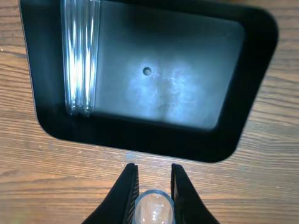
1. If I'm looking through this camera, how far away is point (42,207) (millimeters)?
305
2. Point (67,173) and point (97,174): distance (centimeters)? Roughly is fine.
4
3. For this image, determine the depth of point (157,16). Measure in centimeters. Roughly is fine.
18
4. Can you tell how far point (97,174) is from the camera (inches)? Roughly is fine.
11
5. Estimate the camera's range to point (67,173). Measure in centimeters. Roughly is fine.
27
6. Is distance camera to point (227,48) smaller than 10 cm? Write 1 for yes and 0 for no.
0
